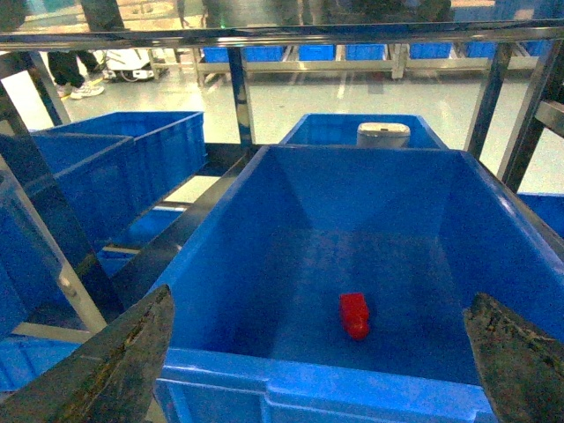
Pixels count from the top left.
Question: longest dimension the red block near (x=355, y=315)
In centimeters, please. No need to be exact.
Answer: 6 centimeters

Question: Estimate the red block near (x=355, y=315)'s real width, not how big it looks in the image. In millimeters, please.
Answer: 37 millimeters

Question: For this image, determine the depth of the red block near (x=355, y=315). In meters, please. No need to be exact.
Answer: 0.45 meters

